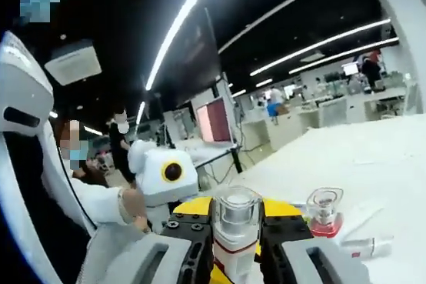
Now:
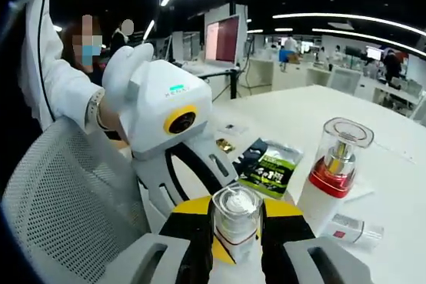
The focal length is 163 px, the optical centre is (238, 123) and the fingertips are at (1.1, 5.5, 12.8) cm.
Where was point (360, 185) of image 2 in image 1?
[367, 208]
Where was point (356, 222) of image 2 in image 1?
[366, 240]
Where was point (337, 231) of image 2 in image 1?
[352, 253]
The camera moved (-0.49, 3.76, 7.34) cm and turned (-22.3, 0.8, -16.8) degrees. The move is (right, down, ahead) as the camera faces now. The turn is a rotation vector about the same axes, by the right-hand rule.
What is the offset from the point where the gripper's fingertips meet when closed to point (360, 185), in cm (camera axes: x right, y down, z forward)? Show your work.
Same point in image 1: (367, 208)
Lens distortion: significant, but it mostly cancels in the depth
Corrected for the turn = (367, 208) rotated by (22.3, -0.8, 16.8) degrees = (329, 165)
Parallax in x = 329 − 360 = -31 px
Pixels from centre = 329 − 238 = 91 px
Depth = (focal length × move right − pixels from centre × move ahead) / parallax = (163 × (-0.49) − 91 × 7.34) / (-31) = (-79.87 − 667.94) / (-31) = -747.81 / (-31) = 24.1 cm
Right of the camera ≈ 24.3 cm
Down from the camera ≈ 12.2 cm
Offset = (right, down, depth) − fingertips = (24.3, 12.2, 24.1) − (1.1, 5.5, 12.8) = (23.2, 6.7, 11.3) cm
Between the fingers? no
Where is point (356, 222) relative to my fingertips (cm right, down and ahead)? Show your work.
Same point in image 1: (366, 240)
Lens distortion: too large to triangulate
Depth ≈ 14.6 cm
Right of the camera ≈ 15.9 cm
Down from the camera ≈ 13.2 cm
Offset = (right, down, depth) − fingertips = (15.9, 13.2, 14.6) − (1.1, 5.5, 12.8) = (14.8, 7.7, 1.8) cm
Between the fingers? no
